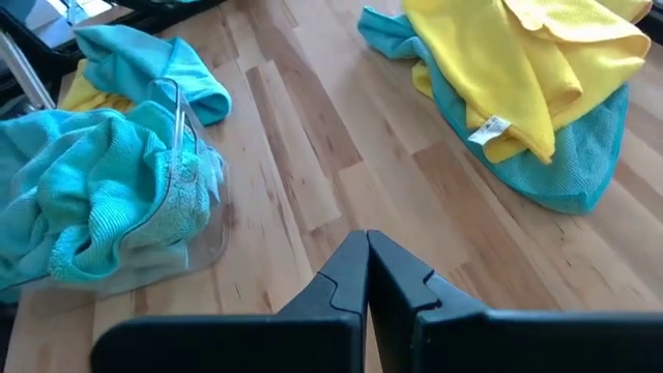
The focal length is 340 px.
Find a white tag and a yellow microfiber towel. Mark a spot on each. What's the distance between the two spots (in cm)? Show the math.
White tag: pixel (495, 124), depth ≈ 29.3 cm
Yellow microfiber towel: pixel (537, 57), depth ≈ 29.9 cm
Offset across the image ≈ 7.4 cm
Depth offset = 29.9 − 29.3 = 0.6 cm
Distance = √(offset across the image² + depth offset²) = √(7.4² + 0.6²) = 7.4 cm
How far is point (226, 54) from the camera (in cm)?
51.5
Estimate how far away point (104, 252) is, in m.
0.231
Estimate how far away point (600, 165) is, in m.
0.281
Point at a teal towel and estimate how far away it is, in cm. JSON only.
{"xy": [132, 58], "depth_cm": 45.3}
